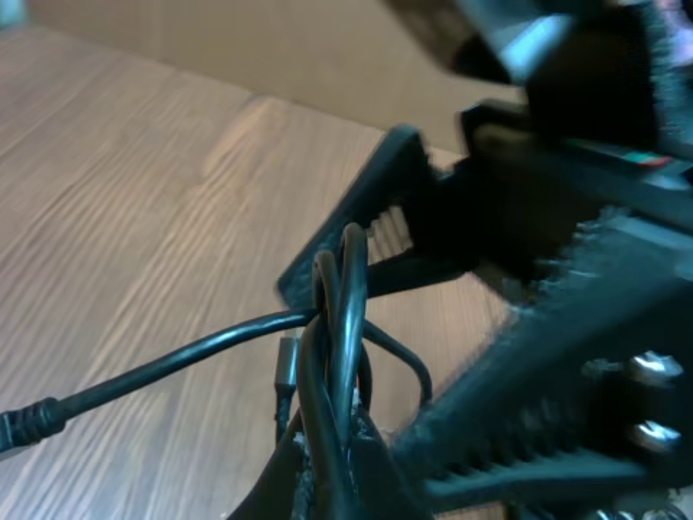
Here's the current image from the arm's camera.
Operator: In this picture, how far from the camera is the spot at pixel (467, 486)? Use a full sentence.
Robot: The spot at pixel (467, 486) lies at roughly 10.0 centimetres from the camera.
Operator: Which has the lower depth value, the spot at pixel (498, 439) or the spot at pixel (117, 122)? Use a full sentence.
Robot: Between the spot at pixel (498, 439) and the spot at pixel (117, 122), the one closer to the camera is the spot at pixel (498, 439).
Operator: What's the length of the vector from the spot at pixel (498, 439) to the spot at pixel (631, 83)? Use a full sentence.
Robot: The 3D distance between the spot at pixel (498, 439) and the spot at pixel (631, 83) comes to 8.7 centimetres.
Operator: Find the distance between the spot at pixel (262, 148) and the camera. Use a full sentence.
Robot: The camera sees the spot at pixel (262, 148) at a depth of 66.3 centimetres.
